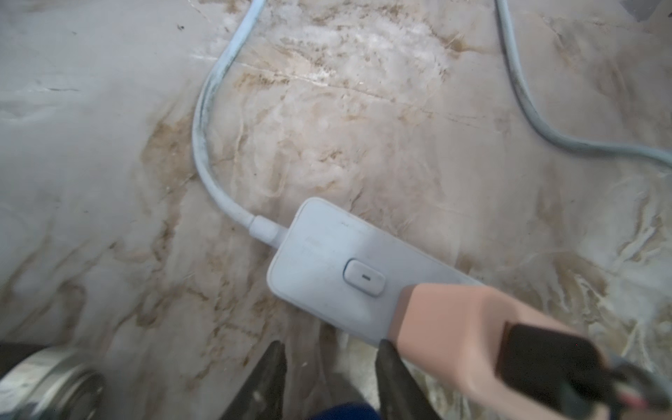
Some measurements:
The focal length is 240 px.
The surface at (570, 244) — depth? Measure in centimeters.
16.8 cm
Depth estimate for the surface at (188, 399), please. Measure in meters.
0.101 m
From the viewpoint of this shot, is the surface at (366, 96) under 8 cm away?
nope
